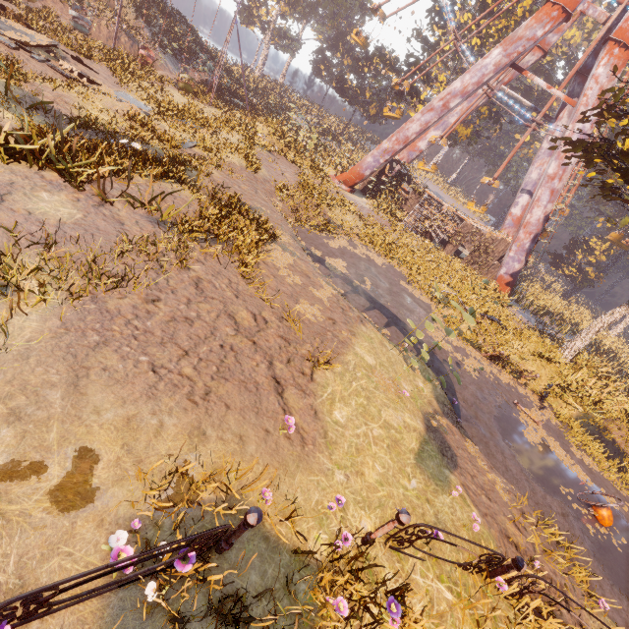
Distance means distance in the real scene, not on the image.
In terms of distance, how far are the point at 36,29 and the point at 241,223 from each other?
47.1 feet

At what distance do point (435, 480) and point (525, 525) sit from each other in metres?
2.83

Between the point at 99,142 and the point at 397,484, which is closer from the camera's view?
the point at 397,484

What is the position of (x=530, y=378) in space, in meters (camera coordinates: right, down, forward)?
(9.86, 2.94, 14.38)

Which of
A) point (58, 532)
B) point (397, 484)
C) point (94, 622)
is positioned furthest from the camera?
point (397, 484)

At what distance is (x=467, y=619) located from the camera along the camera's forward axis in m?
4.02

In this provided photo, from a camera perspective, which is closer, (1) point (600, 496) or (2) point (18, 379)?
(2) point (18, 379)

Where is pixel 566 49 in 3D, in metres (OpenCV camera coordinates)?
(43.26, -45.45, 53.97)

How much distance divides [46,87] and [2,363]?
1086 cm

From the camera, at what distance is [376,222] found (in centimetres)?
2203

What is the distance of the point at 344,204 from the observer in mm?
19062

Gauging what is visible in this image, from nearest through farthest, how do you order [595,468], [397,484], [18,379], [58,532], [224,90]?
[58,532], [18,379], [397,484], [595,468], [224,90]

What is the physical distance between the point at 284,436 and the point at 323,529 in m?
1.34

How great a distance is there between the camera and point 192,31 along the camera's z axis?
2950cm

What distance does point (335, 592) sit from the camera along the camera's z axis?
3619 millimetres

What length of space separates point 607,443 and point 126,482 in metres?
17.6

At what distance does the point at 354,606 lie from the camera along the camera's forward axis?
3.70 meters

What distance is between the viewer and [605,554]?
26.1 feet

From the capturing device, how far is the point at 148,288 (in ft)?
18.6

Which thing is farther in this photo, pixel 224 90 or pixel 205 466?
pixel 224 90

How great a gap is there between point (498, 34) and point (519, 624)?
42303 mm

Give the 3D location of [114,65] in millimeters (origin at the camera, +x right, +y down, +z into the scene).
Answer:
(-10115, -12601, 15906)

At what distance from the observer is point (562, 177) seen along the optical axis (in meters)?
20.9
